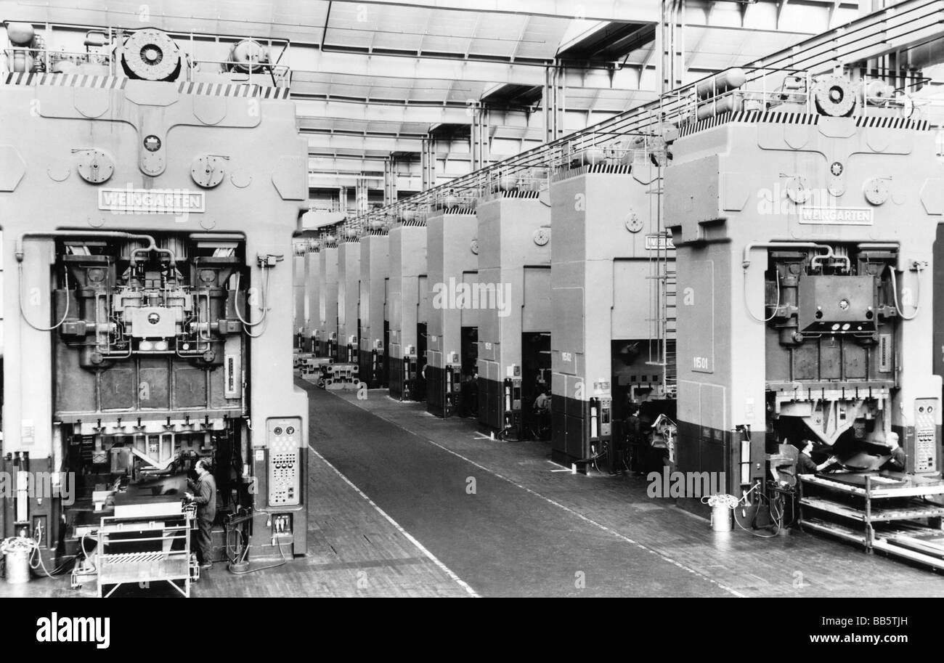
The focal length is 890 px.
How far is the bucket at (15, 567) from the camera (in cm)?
885.2
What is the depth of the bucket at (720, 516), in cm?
1077.3
